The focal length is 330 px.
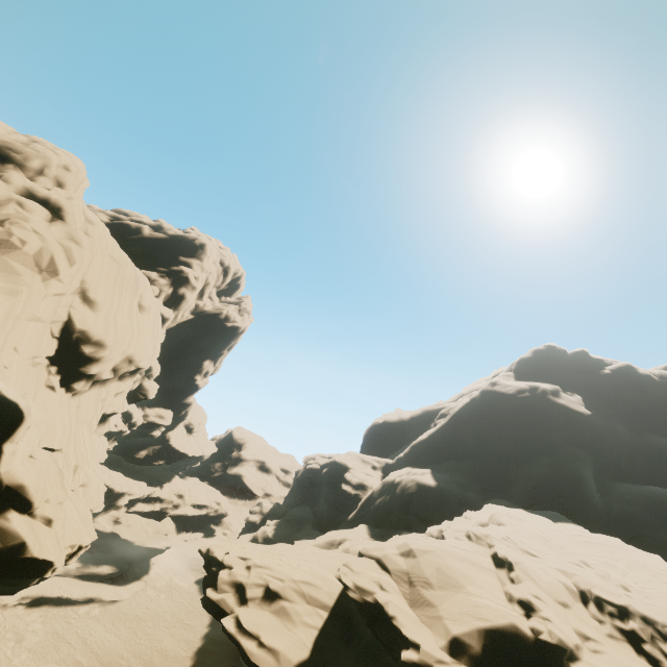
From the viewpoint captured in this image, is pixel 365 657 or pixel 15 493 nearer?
pixel 15 493

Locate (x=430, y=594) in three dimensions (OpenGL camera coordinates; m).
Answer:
(4.27, -11.45, -14.62)

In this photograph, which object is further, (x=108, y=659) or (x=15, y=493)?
(x=108, y=659)

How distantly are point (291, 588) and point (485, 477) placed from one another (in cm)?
3424

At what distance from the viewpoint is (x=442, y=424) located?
172ft

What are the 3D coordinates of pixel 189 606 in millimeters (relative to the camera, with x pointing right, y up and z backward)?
(-16082, -30364, -37156)

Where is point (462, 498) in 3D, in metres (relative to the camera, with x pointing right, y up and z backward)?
(14.85, -19.05, -38.47)

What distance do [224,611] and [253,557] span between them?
304 cm

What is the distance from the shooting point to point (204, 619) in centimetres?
3562

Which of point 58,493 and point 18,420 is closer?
point 18,420

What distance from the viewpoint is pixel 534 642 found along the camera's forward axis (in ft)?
40.6

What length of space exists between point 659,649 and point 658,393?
5305 centimetres

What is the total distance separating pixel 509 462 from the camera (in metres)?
43.6

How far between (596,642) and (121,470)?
6216cm

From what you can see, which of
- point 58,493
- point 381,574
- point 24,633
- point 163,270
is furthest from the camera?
point 163,270

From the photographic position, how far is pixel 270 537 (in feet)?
146

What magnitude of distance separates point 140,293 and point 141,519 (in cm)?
3412

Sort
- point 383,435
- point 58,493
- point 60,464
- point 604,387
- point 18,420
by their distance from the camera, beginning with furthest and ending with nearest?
point 383,435 → point 604,387 → point 60,464 → point 58,493 → point 18,420

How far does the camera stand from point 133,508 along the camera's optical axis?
47.8 m

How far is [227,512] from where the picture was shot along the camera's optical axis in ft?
213

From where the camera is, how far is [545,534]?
22688 millimetres

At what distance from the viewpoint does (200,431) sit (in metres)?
67.7

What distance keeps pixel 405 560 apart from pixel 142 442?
182 feet
